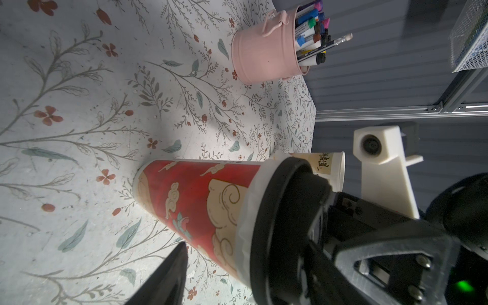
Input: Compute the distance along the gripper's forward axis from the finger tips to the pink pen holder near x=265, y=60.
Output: Estimated 25.1cm.
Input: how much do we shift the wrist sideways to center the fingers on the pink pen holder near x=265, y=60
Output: 3.6cm to the right to line up with the pink pen holder near x=265, y=60.
